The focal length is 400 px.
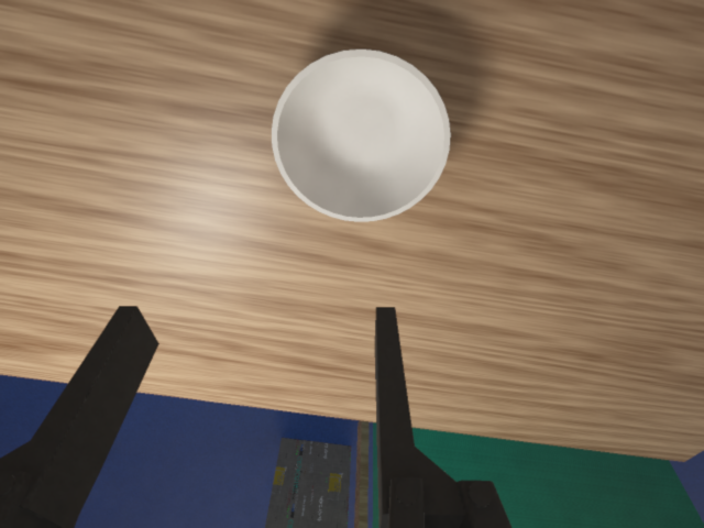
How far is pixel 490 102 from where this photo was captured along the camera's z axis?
0.719 feet

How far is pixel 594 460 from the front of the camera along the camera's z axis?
1.120 m

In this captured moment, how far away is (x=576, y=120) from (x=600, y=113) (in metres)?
0.012

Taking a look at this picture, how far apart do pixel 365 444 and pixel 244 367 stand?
1638mm

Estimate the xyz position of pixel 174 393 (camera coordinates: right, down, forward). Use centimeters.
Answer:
(-19.3, 14.0, 42.9)

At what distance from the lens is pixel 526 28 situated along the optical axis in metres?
0.196

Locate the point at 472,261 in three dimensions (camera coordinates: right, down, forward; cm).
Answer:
(8.9, -0.2, 29.2)

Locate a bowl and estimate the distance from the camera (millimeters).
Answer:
(361, 135), 230 millimeters

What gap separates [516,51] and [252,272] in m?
0.226

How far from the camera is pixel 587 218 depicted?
264mm

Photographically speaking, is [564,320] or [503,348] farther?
[503,348]

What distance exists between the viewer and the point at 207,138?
0.240 metres

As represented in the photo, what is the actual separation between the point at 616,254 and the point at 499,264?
80mm

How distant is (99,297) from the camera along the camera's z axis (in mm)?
336

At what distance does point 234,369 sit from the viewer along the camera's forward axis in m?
0.394

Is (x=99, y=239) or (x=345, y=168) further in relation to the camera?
(x=99, y=239)

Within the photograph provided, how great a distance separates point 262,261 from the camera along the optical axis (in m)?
0.301

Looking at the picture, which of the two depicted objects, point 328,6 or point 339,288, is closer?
point 328,6
